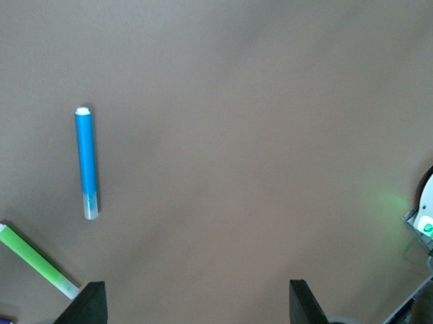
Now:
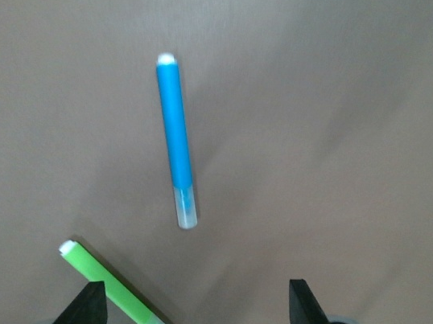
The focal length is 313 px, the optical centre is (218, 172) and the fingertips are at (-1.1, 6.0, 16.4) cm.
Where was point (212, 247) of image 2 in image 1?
[108, 231]
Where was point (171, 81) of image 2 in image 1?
[85, 125]
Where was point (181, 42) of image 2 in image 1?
[95, 97]
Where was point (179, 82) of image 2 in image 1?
[91, 126]
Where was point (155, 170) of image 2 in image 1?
[70, 179]
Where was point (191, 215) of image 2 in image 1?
[93, 211]
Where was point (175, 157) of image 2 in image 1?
[85, 174]
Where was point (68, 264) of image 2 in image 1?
out of view
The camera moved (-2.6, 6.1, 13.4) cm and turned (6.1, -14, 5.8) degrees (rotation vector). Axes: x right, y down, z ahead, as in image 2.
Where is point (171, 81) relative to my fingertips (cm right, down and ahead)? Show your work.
In image 1: (85, 125)
Lens distortion: small
With the camera's turn undone = (85, 125) rotated by (-6.1, 14, -5.8) degrees = (167, 170)
Parallax in y = 170 - 81 = 89 px
Pixels from centre = 170 - 172 = -2 px
Depth = (focal length × move down - pixels from centre × move ahead) / parallax = (313 × 6.1 - (-2) × 13.4) / 89 = (1909.3 - (-26.8)) / 89 = 1936.1 / 89 = 21.8 cm
Right of the camera = (x - centre x) × depth / focal length = (171 - 218) × 21.8 / 313 = -3.3 cm
Down from the camera = (y - centre y) × depth / focal length = (81 - 172) × 21.8 / 313 = -6.3 cm
Offset = (right, down, depth) - fingertips = (-3.3, -6.3, 21.8) - (-1.1, 6.0, 16.4) = (-2.2, -12.3, 5.4) cm
Would the fingertips close on that exact spot? no
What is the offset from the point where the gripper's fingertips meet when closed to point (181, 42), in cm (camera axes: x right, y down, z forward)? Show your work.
In image 1: (95, 97)
Lens distortion: small
With the camera's turn undone = (95, 97) rotated by (-6.1, 14, -5.8) degrees = (174, 143)
Parallax in y = 143 - 42 = 101 px
Pixels from centre = 143 - 172 = -29 px
Depth = (focal length × move down - pixels from centre × move ahead) / parallax = (313 × 6.1 - (-29) × 13.4) / 101 = (1909.3 - (-388.6)) / 101 = 2297.9 / 101 = 22.8 cm
Right of the camera = (x - centre x) × depth / focal length = (181 - 218) × 22.8 / 313 = -2.7 cm
Down from the camera = (y - centre y) × depth / focal length = (42 - 172) × 22.8 / 313 = -9.5 cm
Offset = (right, down, depth) - fingertips = (-2.7, -9.5, 22.8) - (-1.1, 6.0, 16.4) = (-1.6, -15.5, 6.4) cm
Would the fingertips close on that exact spot? no
